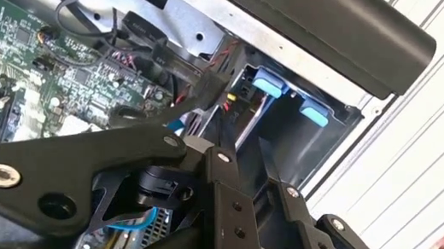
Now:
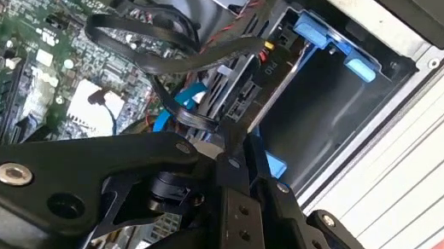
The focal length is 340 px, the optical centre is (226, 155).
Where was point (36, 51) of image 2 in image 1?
[24, 90]
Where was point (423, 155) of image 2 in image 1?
[396, 176]
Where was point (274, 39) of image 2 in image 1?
[236, 91]
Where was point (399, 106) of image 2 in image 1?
[351, 147]
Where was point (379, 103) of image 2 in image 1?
[334, 144]
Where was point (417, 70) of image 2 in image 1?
[363, 117]
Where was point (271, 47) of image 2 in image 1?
[234, 98]
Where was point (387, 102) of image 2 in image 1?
[340, 144]
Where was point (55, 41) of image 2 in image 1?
[42, 81]
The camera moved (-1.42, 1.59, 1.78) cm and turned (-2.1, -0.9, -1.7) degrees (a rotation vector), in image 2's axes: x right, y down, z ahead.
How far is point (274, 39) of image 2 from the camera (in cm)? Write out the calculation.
Match in image 1: (236, 91)
Lens distortion: small
Without the rotation = (236, 91) rotated by (2.1, 0.9, 1.7) degrees = (244, 78)
Shift in y = 78 - 39 = 39 px
Pixels from centre = 78 - 155 = -77 px
Depth = (focal length * move down - pixels from centre * move ahead) / shift = (340 * 1.59 - (-77) * 1.78) / 39 = (540.6 - (-137.06)) / 39 = 677.66 / 39 = 17.4 cm
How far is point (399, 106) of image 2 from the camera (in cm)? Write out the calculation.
Match in image 1: (351, 147)
Lens distortion: small
Without the rotation = (351, 147) rotated by (2.1, 0.9, 1.7) degrees = (358, 138)
Shift in x = 358 - 399 = -41 px
Pixels from centre = 358 - 226 = 132 px
Depth = (focal length * move right - pixels from centre * move ahead) / shift = (340 * (-1.42) - 132 * 1.78) / (-41) = (-482.8 - 234.96) / (-41) = -717.76 / (-41) = 17.5 cm
